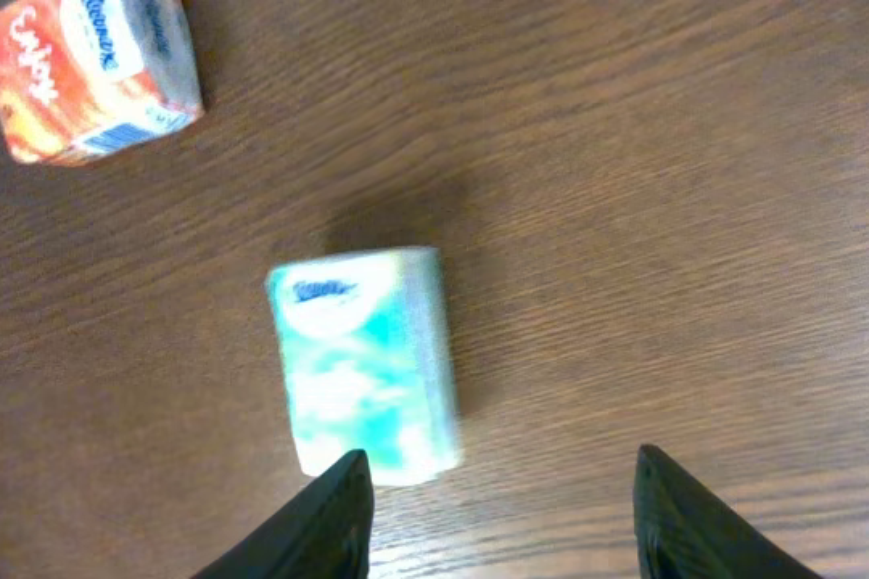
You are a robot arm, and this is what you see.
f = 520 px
the teal-and-white Kleenex tissue pack range from camera ... 15.5cm.
the teal-and-white Kleenex tissue pack width, estimated ... 5.5cm.
the small orange packet at (95, 90) distance from the teal-and-white Kleenex tissue pack at (356, 303) ... 12.8cm.
